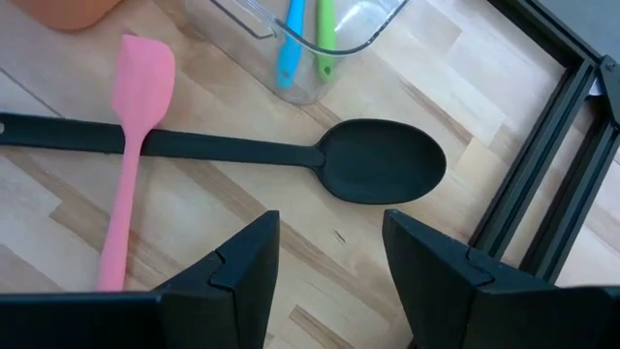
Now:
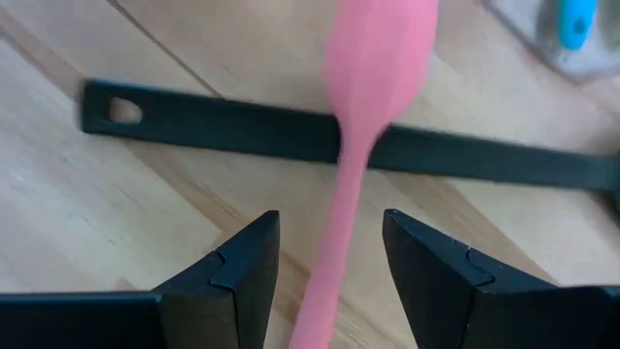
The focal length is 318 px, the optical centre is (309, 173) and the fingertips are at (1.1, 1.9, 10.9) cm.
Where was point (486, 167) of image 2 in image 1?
[229, 153]
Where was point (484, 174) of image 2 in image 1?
[228, 158]
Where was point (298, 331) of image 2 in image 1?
[104, 256]
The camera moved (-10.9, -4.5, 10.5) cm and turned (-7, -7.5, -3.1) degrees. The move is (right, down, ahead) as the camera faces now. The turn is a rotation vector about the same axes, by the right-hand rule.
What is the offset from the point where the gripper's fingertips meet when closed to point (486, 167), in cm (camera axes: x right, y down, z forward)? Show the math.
Match in image 1: (229, 153)
Lens distortion: small
Corrected for the turn = (229, 153) rotated by (7, 7.5, 3.1) degrees = (273, 111)
Shift in x = 273 − 486 = -213 px
Pixels from centre = 273 − 309 = -36 px
Depth = (focal length × move right − pixels from centre × move ahead) / shift = (318 × (-10.9) − (-36) × 10.5) / (-213) = (-3466.2 − (-378)) / (-213) = -3088.2 / (-213) = 14.5 cm
Right of the camera = (x − centre x) × depth / focal length = (486 − 309) × 14.5 / 318 = 8.1 cm
Down from the camera = (y − centre y) × depth / focal length = (167 − 173) × 14.5 / 318 = -0.3 cm
From the fingertips = (right, down, depth) − fingertips = (8.1, -0.3, 14.5) − (1.1, 1.9, 10.9) = (7.0, -2.2, 3.6) cm
Between the fingers? no
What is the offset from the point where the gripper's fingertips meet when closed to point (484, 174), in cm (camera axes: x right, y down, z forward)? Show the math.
Match in image 1: (228, 158)
Lens distortion: small
Corrected for the turn = (228, 158) rotated by (7, 7.5, 3.1) degrees = (272, 116)
Shift in x = 272 − 484 = -212 px
Pixels from centre = 272 − 309 = -37 px
Depth = (focal length × move right − pixels from centre × move ahead) / shift = (318 × (-10.9) − (-37) × 10.5) / (-212) = (-3466.2 − (-388.5)) / (-212) = -3077.7 / (-212) = 14.5 cm
Right of the camera = (x − centre x) × depth / focal length = (484 − 309) × 14.5 / 318 = 8.0 cm
Down from the camera = (y − centre y) × depth / focal length = (174 − 173) × 14.5 / 318 = 0.0 cm
From the fingertips = (right, down, depth) − fingertips = (8.0, 0.0, 14.5) − (1.1, 1.9, 10.9) = (6.9, -1.9, 3.6) cm
Between the fingers? no
